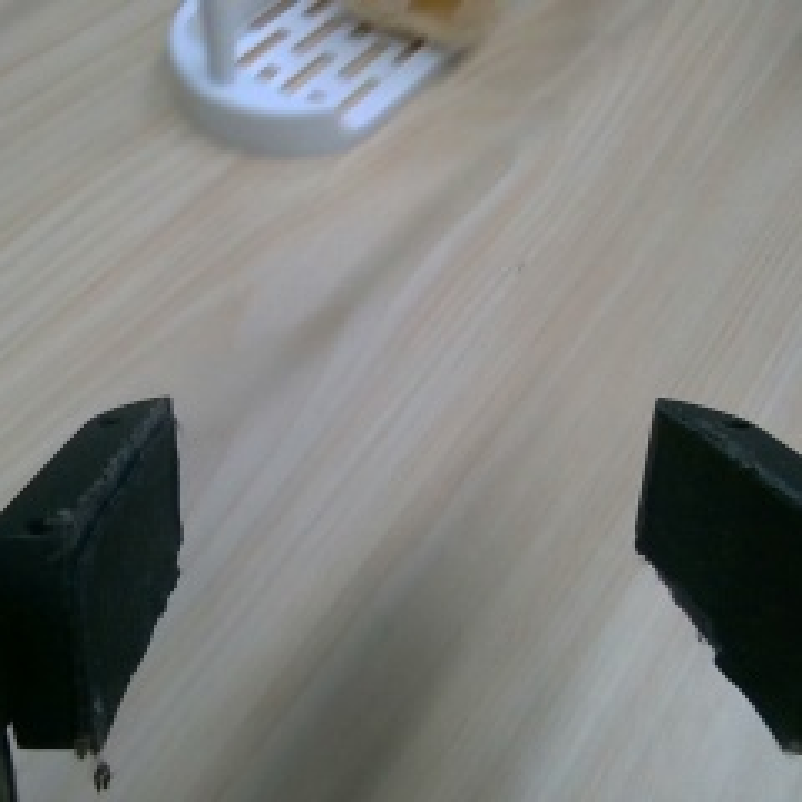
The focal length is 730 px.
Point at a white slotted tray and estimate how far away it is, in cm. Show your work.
Location: (295, 78)
Endpoints: (182, 78), (429, 78)
Span in pixels = 429 − 182 = 247 px
Actual span ≈ 7.4 cm
Distance = focal length × actual span ÷ span in pixels = 730 × 7.4 ÷ 247 = 21.9 cm
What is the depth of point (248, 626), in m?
0.14
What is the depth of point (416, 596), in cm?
14.8
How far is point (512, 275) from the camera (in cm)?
18.8
